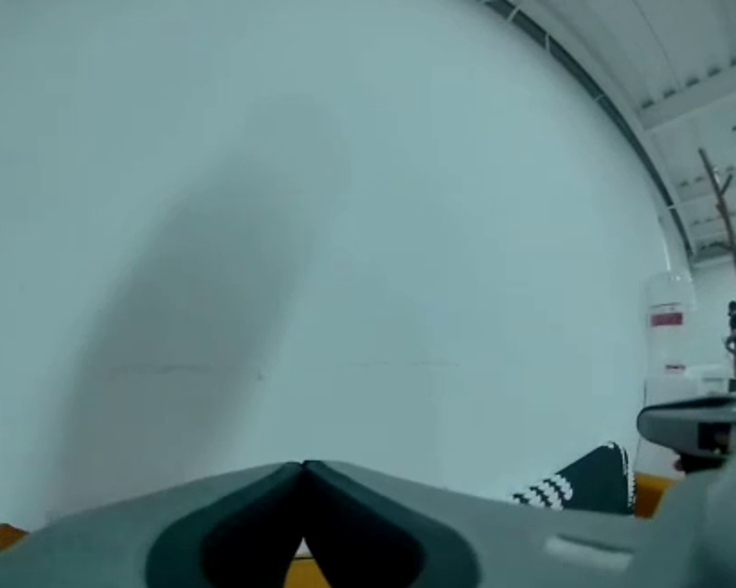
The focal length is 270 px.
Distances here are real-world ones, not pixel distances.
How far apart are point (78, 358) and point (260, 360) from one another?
9.76 inches

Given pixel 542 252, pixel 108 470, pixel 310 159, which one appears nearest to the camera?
pixel 108 470

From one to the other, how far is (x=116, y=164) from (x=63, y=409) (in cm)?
35.8

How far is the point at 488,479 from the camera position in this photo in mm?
471

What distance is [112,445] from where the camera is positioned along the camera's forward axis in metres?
0.21

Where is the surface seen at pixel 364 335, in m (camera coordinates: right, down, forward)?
(-0.004, 0.061, 0.401)

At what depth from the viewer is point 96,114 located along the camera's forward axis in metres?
0.27

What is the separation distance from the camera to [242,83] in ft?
1.28

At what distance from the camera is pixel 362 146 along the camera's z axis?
18.44 inches

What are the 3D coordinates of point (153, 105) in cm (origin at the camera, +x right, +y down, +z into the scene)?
(-32.1, -32.7, 31.5)

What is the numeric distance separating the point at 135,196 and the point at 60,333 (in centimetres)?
21.6

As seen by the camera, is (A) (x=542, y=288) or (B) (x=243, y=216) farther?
(A) (x=542, y=288)

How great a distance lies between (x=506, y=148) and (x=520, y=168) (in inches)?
2.52

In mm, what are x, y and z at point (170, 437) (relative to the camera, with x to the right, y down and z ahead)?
(-244, 180, 252)

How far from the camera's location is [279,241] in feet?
1.21

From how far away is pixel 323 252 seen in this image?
396 mm

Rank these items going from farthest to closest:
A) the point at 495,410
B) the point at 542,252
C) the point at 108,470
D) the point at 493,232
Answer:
the point at 542,252
the point at 493,232
the point at 495,410
the point at 108,470

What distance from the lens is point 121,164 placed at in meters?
0.28

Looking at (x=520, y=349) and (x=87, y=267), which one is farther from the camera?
(x=520, y=349)

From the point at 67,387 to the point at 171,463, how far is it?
175 mm

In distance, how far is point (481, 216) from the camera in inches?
22.53

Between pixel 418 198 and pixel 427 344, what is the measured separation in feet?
0.85

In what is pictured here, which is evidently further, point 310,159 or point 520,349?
point 520,349
